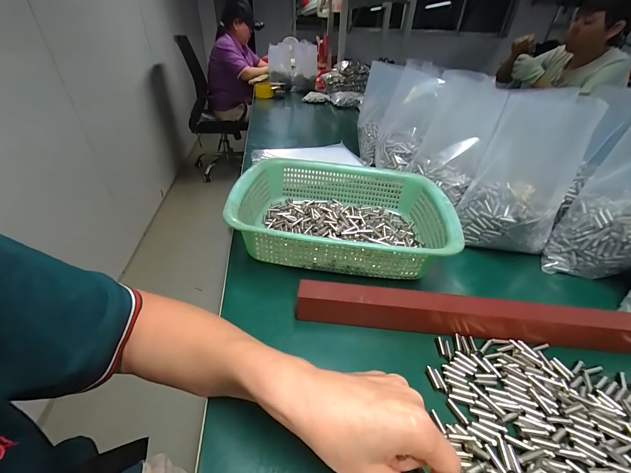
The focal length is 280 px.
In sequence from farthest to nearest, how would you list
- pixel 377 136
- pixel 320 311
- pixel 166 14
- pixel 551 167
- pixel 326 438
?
pixel 166 14
pixel 377 136
pixel 551 167
pixel 320 311
pixel 326 438

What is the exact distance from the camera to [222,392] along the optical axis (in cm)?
22.1

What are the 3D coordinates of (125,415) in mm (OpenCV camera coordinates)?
(-269, 254, 401)

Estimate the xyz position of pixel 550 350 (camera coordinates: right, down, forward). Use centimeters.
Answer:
(24.6, 11.9, 29.7)

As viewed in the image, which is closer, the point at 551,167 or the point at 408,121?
the point at 551,167

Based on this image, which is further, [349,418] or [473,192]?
[473,192]

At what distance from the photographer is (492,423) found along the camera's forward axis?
23.4cm

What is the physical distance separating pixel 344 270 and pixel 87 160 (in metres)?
1.716

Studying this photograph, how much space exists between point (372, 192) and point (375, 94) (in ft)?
0.998

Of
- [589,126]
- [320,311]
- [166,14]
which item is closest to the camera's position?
[320,311]

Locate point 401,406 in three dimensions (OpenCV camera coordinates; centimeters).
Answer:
(5.4, 10.7, 17.8)

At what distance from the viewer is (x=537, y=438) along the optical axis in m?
0.223

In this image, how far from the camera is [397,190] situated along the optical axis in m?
0.490

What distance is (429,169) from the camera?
490 millimetres

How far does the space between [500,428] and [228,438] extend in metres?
0.218

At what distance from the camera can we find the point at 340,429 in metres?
0.174

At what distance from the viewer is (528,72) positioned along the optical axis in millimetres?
1069

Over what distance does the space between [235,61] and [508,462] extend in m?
2.182

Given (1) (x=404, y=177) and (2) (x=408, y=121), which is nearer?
(1) (x=404, y=177)

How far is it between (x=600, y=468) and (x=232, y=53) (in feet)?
7.080

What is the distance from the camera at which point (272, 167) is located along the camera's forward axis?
477 millimetres

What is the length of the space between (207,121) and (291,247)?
2135 millimetres

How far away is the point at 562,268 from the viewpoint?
1.341 ft
